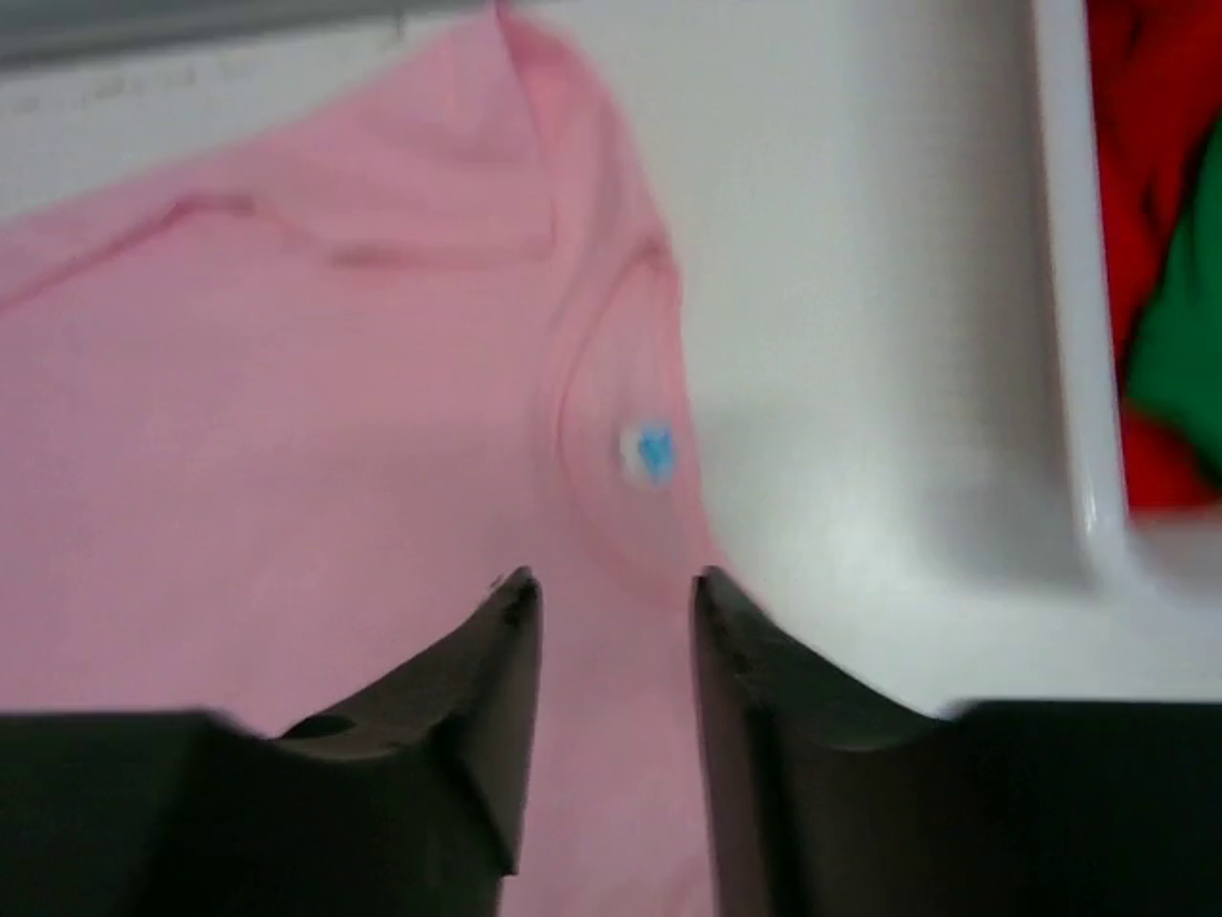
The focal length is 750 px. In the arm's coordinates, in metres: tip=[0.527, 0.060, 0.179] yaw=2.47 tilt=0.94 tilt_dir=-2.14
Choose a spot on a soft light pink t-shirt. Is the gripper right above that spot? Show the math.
Soft light pink t-shirt: at (329, 367)
Where the gripper would land: (677, 555)
Offset right in the image ≈ -0.167 m
Offset up in the image ≈ 0.091 m
Image right, in the arm's axes = (cos(yaw), sin(yaw)) = (cos(2.47), sin(2.47)) = (-0.783, 0.622)
Image up, in the arm's axes = (-sin(yaw), cos(yaw)) = (-0.622, -0.783)
Move = offset right * image right + offset up * image up = -0.167 * (-0.783, 0.622) + 0.091 * (-0.622, -0.783) = (0.074, -0.175) m
Goal = tip + move = (0.527, 0.060) + (0.074, -0.175) = (0.601, -0.115) m
Distance to move = sqrt(0.074^2 + (-0.175)^2) = 0.190 m
Lined up (within 0.02 m)? 0.190 >= 0.02, so no
